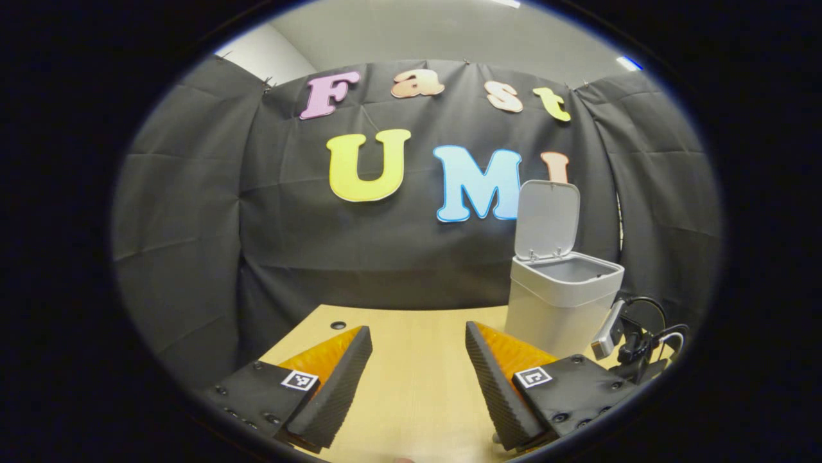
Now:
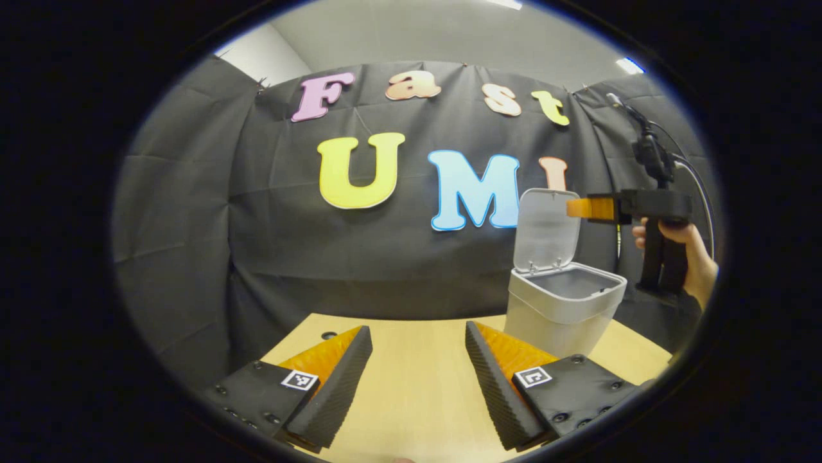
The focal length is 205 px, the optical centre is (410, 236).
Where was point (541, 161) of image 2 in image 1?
[542, 155]
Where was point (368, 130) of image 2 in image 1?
[375, 127]
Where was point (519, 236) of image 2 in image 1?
[519, 225]
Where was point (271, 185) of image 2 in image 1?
[281, 180]
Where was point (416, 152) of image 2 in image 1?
[421, 148]
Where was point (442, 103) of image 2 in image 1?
[446, 100]
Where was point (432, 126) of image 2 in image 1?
[437, 122]
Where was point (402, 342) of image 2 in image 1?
[408, 332]
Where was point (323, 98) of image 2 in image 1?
[331, 96]
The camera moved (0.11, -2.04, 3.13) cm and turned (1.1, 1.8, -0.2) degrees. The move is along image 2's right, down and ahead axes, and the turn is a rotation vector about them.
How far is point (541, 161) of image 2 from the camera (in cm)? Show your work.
Same point in image 1: (542, 155)
Lens distortion: too large to triangulate
Depth ≈ 70.2 cm
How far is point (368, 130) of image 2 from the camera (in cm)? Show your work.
Same point in image 1: (375, 127)
Lens distortion: too large to triangulate
Depth ≈ 70.1 cm
